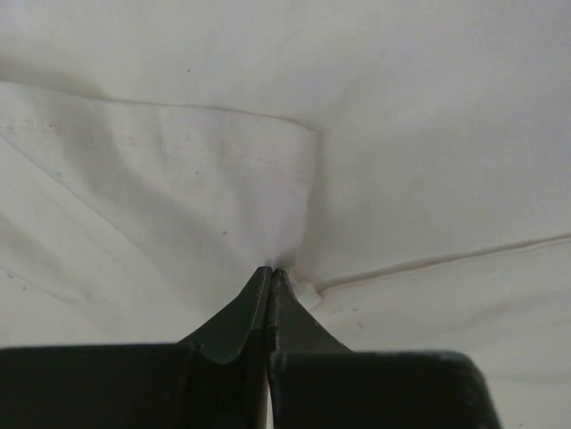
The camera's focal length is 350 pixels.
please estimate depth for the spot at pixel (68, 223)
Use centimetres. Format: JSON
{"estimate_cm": 18.6}
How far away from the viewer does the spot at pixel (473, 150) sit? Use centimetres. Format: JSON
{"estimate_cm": 14.0}
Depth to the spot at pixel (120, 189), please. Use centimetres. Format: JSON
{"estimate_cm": 15.9}
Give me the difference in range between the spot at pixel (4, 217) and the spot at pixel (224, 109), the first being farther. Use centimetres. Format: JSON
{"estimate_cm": 4.2}
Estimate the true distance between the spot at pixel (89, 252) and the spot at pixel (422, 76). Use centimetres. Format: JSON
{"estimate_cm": 18.8}
